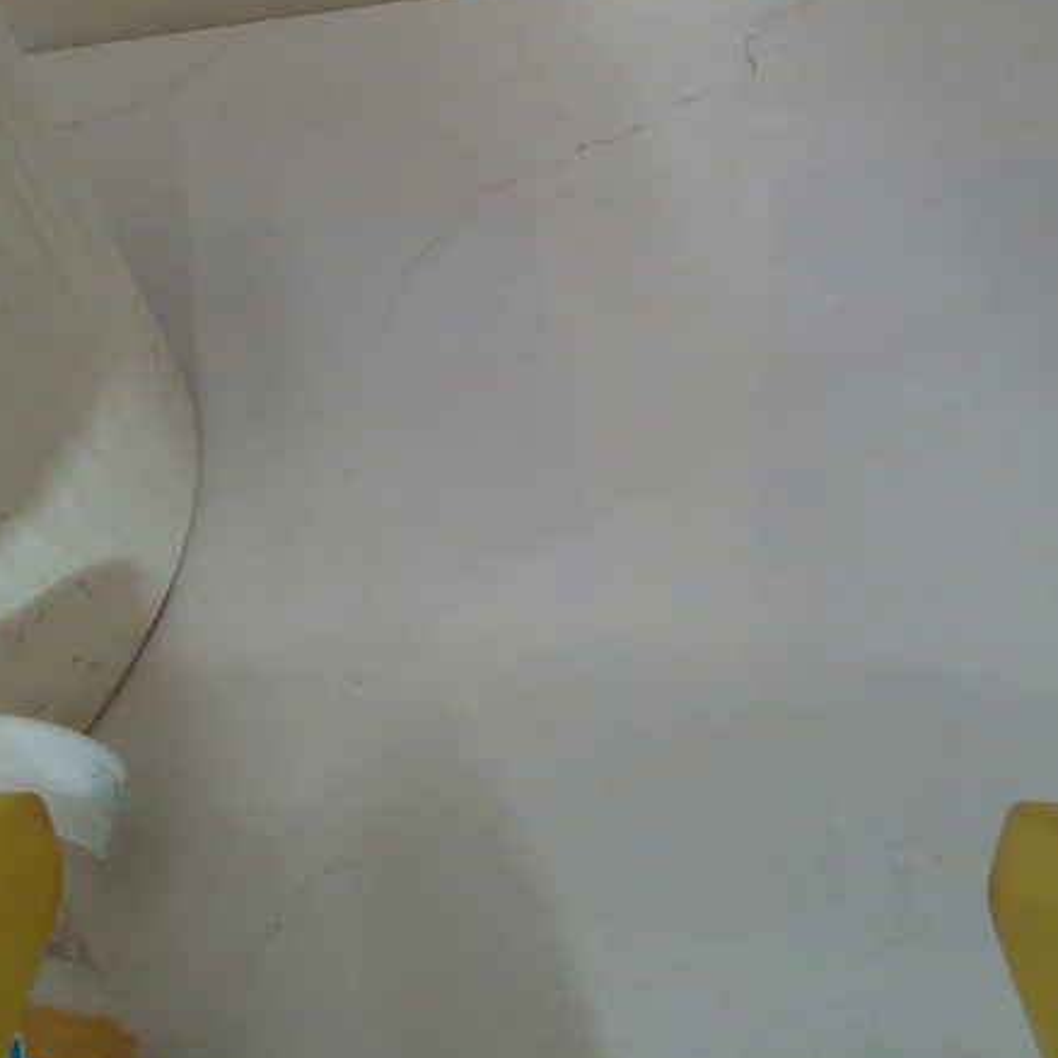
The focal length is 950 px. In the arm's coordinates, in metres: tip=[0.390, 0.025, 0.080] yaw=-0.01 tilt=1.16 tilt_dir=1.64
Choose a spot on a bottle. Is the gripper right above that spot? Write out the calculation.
Bottle: at (73, 1039)
Spot straight below the gripper: (594, 998)
Error right in the picture ≈ -0.065 m
Error up in the picture ≈ -0.011 m
Picture right, in the arm's axes = (cos(yaw), sin(yaw)) = (cos(-0.01), sin(-0.01)) = (1.000, -0.010)
Picture up, in the arm's axes = (-sin(yaw), cos(yaw)) = (0.010, 1.000)
Move = error right × picture right + error up × picture up = -0.065 × (1.000, -0.010) + (-0.011) × (0.010, 1.000) = (-0.065, -0.010) m
New position = tip + move = (0.390, 0.025) + (-0.065, -0.010) = (0.325, 0.015) m
Length of the move = √((-0.065)² + (-0.010)²) = 0.066 m
Lined up (within 0.02 m)? 0.066 ≥ 0.02, so no
